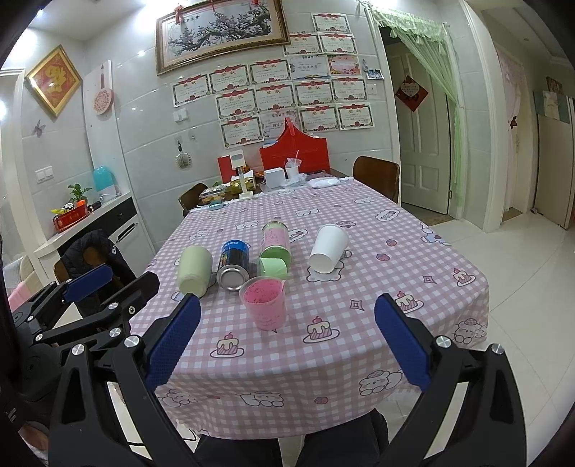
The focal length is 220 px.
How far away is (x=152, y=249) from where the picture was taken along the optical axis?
1.608 m

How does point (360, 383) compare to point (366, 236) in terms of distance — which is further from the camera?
point (366, 236)

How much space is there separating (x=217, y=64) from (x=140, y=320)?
155.5 cm

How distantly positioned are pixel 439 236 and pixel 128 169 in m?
1.910

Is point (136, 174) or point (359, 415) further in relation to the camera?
point (136, 174)

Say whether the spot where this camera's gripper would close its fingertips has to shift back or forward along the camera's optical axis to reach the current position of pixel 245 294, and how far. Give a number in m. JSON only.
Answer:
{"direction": "forward", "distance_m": 0.197}

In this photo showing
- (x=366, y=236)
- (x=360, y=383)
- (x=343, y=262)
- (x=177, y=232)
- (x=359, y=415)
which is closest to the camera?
(x=360, y=383)

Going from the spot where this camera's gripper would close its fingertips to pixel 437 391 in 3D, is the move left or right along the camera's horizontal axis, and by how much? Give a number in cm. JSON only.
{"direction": "right", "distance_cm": 4.8}

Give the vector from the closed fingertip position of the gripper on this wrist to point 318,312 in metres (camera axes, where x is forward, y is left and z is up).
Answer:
(0.215, -0.051, -0.092)

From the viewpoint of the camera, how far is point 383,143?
4.918ft

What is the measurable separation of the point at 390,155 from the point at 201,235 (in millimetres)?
1516

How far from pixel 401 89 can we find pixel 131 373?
9.070 feet

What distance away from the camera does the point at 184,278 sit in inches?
15.31

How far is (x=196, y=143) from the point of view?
1360 millimetres

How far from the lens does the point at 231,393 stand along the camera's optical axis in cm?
29.9

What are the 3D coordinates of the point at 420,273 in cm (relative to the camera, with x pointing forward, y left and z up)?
(36.7, -25.7, -7.7)

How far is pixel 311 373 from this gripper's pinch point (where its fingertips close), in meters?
0.205

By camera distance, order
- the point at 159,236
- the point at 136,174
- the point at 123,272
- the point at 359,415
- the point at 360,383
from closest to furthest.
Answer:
the point at 360,383 < the point at 359,415 < the point at 123,272 < the point at 136,174 < the point at 159,236

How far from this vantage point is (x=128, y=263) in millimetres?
1253

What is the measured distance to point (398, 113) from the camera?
203.4cm

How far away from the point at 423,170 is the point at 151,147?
2.641 m

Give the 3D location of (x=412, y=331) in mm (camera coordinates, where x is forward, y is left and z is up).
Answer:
(76, -53, -41)

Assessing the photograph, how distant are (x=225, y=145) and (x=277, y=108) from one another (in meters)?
0.436

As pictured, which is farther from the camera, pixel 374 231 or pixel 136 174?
pixel 136 174

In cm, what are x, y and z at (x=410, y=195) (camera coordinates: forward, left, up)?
(237.8, -149.7, 46.3)

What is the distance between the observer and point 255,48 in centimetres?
111.0

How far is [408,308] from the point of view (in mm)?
304
